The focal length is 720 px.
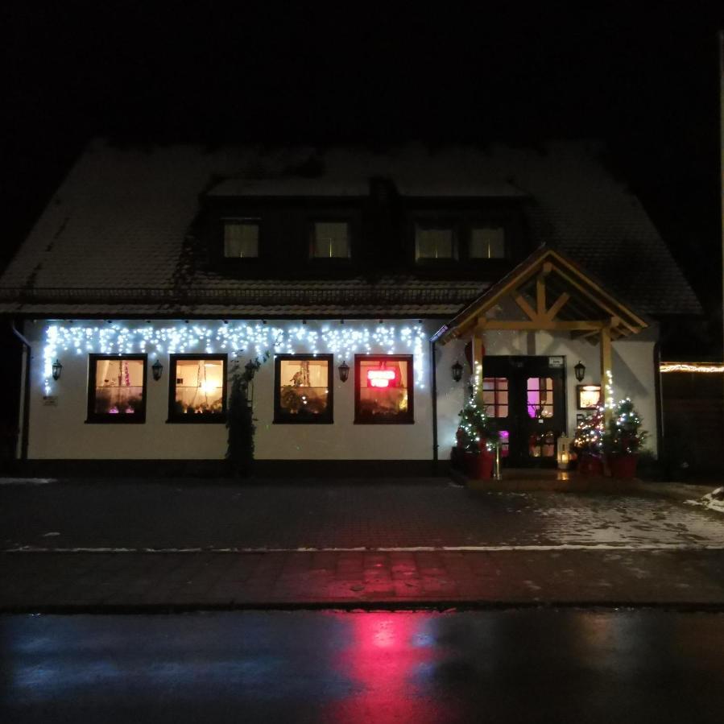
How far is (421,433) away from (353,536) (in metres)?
5.77

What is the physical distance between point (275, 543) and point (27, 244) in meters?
11.1

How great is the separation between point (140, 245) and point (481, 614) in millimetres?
12678

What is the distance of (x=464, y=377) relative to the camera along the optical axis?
1512cm

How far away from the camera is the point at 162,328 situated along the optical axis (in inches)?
598

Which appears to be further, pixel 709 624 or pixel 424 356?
pixel 424 356

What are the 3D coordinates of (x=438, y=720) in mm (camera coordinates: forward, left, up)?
(4284, -458, -2146)

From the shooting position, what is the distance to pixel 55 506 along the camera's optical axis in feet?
38.1

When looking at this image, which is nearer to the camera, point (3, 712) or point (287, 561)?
point (3, 712)

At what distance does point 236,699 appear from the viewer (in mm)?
4620

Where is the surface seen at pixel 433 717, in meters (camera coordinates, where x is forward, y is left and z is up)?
(4.32, -0.43, -2.15)

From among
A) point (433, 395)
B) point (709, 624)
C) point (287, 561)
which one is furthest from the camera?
point (433, 395)

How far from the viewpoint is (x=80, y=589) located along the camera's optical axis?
7.12 metres

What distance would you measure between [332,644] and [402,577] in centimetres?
189

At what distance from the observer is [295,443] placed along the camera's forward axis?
15.0 metres

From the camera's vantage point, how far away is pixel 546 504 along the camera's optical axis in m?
11.8

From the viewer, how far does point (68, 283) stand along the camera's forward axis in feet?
50.7

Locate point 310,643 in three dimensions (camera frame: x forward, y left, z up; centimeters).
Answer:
(575, 41, -226)

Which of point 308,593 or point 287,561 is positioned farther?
point 287,561

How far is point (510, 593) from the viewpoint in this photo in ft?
22.7

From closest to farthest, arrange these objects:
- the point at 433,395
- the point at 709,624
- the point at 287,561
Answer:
the point at 709,624 → the point at 287,561 → the point at 433,395

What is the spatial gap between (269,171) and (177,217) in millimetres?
2799

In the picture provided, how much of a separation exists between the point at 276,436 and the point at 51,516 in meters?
5.19
